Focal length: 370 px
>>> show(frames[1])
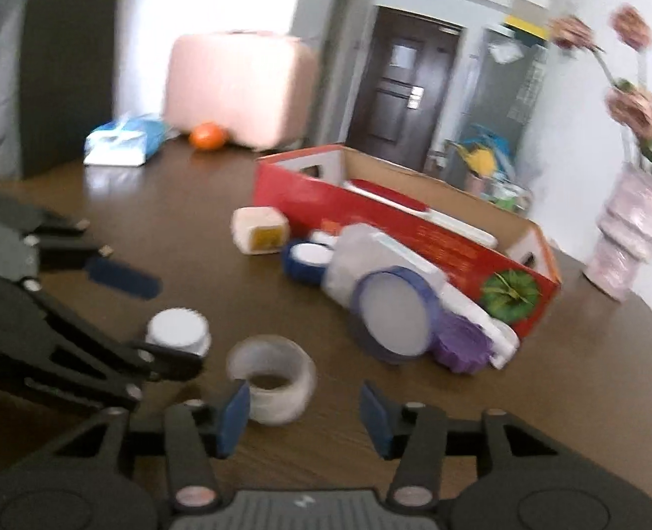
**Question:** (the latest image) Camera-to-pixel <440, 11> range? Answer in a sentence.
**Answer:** I'd estimate 3.762 m.

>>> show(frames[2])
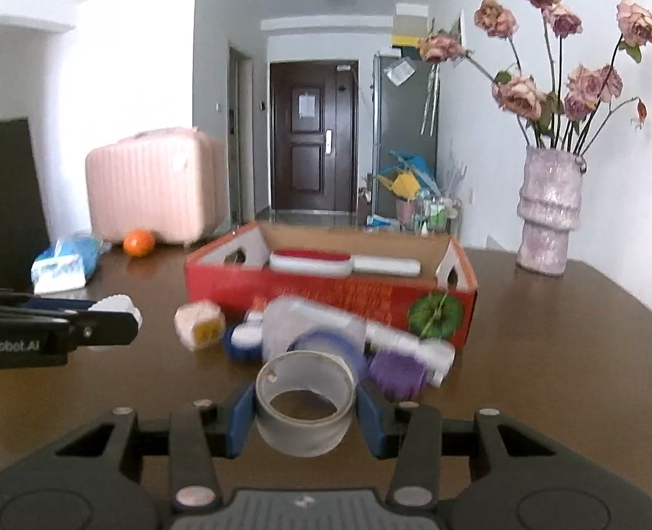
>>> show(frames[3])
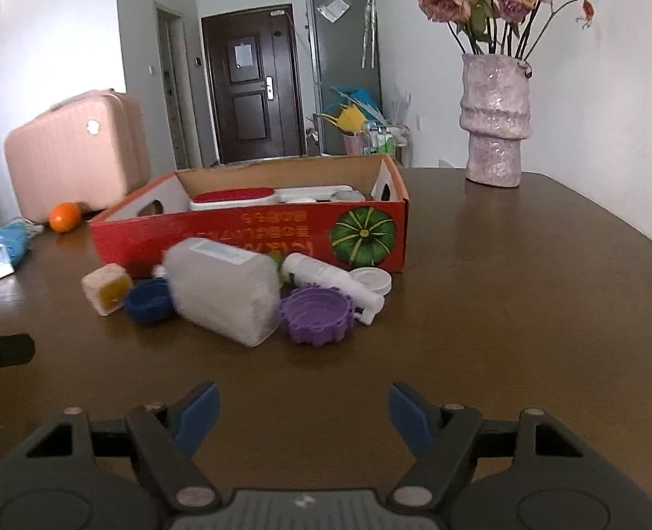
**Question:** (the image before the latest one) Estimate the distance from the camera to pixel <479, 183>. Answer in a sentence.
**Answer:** It's about 1.819 m away.

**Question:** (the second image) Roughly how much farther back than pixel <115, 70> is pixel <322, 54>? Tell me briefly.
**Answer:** By about 1.829 m.

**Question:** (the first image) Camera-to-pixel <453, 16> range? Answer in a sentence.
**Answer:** It's 3.734 m away.

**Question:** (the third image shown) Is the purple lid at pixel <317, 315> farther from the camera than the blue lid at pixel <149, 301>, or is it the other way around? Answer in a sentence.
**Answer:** It would be the blue lid.

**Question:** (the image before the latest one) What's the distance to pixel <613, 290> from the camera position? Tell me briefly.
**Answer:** 0.568 m from the camera.

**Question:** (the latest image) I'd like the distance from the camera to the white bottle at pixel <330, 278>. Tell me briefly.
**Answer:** Somewhere near 0.292 m.

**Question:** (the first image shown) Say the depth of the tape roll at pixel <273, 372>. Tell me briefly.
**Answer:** Around 0.214 m.

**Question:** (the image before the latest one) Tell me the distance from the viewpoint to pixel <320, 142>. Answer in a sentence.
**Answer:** That's 4.798 m.

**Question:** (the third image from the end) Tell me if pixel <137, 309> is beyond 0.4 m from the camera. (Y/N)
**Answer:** N

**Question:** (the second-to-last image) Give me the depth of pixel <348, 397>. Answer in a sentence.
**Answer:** That's 0.133 m.

